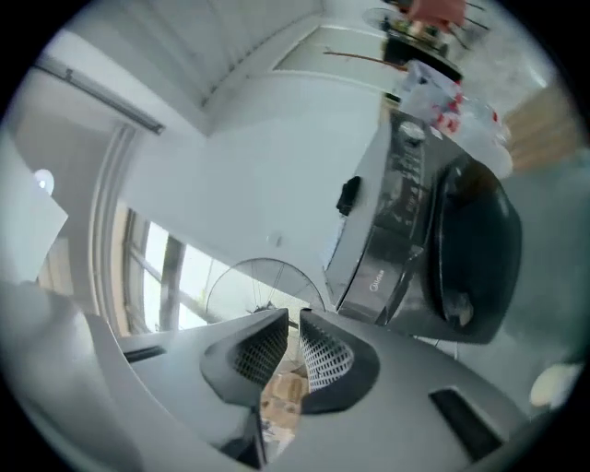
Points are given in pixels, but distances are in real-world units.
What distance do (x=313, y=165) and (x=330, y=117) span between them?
1.832 feet

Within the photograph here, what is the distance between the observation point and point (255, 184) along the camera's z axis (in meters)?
1.11

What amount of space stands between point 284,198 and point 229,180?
564mm

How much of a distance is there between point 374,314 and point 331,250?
38.4 centimetres

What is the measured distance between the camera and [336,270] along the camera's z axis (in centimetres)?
45.6

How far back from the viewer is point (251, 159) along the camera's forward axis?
1123mm

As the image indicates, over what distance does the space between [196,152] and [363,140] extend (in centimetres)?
170.9

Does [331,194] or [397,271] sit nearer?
[397,271]

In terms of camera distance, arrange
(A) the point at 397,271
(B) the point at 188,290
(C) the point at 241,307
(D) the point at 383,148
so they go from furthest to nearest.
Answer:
(B) the point at 188,290
(C) the point at 241,307
(D) the point at 383,148
(A) the point at 397,271

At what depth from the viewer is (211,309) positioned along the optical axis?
0.78 m

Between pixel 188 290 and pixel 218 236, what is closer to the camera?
pixel 218 236

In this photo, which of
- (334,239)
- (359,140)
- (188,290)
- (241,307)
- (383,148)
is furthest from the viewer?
(188,290)

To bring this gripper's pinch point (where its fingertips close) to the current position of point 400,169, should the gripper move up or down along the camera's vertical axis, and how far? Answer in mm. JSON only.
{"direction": "up", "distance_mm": 208}

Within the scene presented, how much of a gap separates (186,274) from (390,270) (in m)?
2.23

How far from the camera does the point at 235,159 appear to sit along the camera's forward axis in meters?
1.15

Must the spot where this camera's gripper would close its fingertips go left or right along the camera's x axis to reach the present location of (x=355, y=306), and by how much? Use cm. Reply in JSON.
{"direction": "right", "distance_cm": 13.6}

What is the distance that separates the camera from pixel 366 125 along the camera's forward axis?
0.99 m

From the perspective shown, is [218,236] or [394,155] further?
[218,236]

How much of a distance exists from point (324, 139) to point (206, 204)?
122.2 cm

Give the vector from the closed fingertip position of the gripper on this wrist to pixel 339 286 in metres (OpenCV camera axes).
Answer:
(0.124, 0.074, 0.241)

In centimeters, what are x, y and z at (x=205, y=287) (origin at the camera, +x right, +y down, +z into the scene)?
(-116.3, 63.2, 156.2)

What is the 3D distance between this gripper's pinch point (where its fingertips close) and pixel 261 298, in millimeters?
829

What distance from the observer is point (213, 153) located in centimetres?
118.4

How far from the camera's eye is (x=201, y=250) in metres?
1.19

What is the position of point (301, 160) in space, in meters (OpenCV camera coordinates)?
(0.054, -0.639, 1.065)

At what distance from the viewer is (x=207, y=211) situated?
3.860 ft

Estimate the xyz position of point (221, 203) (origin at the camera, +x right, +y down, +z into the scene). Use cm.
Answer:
(-66.6, -31.6, 115.6)
